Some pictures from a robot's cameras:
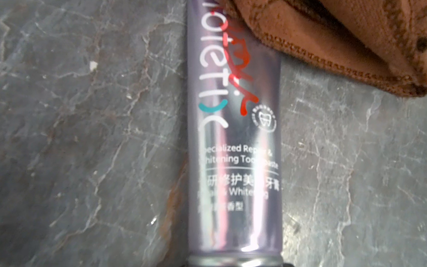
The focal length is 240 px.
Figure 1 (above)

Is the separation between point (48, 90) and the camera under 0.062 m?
No
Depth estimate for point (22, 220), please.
Approximately 0.095 m
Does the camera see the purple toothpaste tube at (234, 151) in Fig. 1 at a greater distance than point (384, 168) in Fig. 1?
No
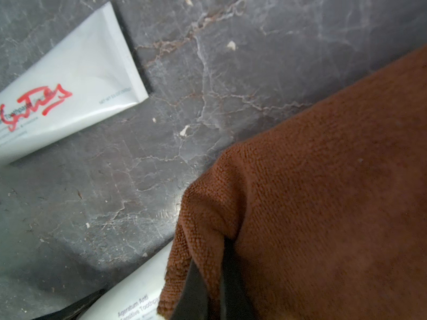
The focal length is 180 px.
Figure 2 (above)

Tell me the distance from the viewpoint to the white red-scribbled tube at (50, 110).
Approximately 0.105 m
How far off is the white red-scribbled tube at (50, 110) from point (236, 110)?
Approximately 0.109 m
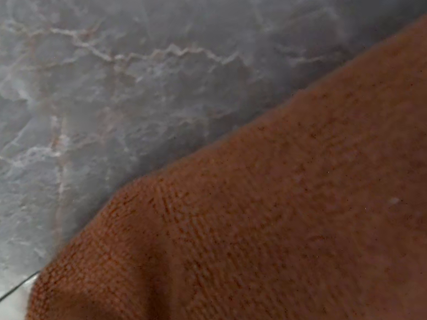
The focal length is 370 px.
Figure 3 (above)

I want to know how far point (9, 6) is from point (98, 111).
Approximately 0.033 m
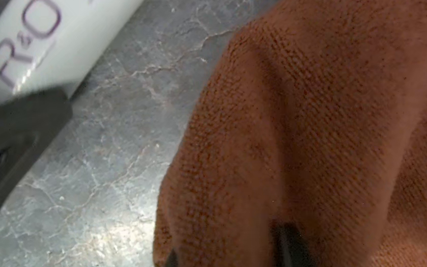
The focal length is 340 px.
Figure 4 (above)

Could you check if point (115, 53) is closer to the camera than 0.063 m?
No
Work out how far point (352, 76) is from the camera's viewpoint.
Approximately 0.094 m
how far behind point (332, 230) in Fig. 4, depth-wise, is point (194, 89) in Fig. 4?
Approximately 0.048 m
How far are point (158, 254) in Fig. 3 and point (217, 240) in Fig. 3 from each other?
Approximately 0.014 m
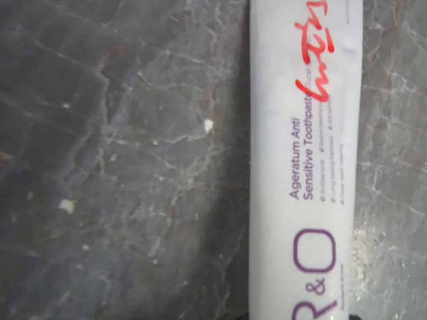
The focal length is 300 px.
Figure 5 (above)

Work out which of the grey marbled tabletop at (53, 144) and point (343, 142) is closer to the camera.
Point (343, 142)
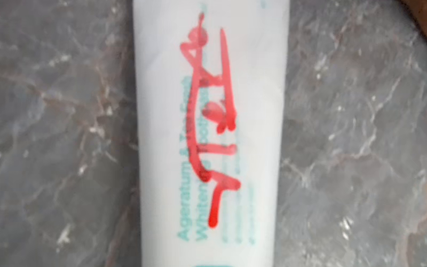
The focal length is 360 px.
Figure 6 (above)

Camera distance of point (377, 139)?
Approximately 0.131 m
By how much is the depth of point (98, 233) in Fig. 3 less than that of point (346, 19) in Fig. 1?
0.025 m
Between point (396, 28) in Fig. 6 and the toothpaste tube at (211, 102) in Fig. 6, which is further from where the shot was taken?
Point (396, 28) in Fig. 6
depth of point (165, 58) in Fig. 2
Approximately 0.096 m
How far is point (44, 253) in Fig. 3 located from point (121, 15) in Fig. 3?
Approximately 0.062 m
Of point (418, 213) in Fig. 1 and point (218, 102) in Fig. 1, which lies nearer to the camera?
Point (218, 102) in Fig. 1
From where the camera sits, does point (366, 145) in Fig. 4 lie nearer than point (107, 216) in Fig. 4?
Yes
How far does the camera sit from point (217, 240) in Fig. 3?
Approximately 0.093 m
